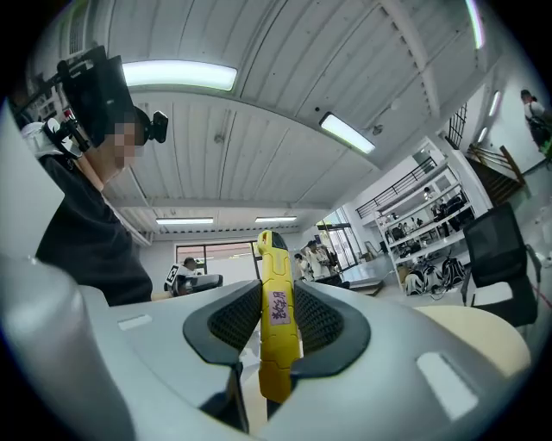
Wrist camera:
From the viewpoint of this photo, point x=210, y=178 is 2.0 m away.
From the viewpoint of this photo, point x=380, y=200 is 6.8 m away.
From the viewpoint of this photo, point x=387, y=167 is 2.5 m away.
